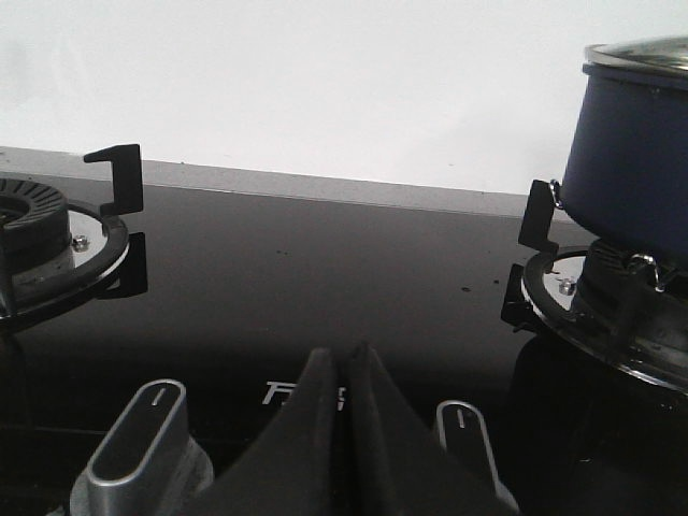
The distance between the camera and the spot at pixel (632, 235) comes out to 10.5 in.
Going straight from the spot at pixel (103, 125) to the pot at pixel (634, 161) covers 19.6 in.
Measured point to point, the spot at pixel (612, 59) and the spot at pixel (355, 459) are 10.3 in apart.
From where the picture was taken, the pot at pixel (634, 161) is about 10.3 in away.
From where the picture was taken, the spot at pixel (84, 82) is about 21.2 in away.
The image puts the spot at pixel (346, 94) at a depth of 21.2 in.
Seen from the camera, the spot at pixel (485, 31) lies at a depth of 20.3 in.
